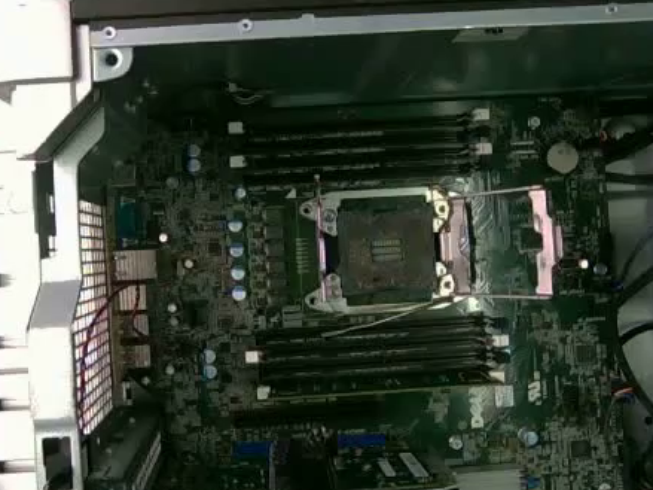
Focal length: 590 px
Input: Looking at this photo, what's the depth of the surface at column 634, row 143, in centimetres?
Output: 40.2cm
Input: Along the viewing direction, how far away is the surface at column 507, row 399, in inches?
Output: 14.9in
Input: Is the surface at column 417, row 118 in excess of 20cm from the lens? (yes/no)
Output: yes
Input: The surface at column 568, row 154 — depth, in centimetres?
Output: 38.0cm
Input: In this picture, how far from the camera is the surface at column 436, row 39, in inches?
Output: 9.6in
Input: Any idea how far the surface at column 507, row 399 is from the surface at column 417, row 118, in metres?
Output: 0.183m
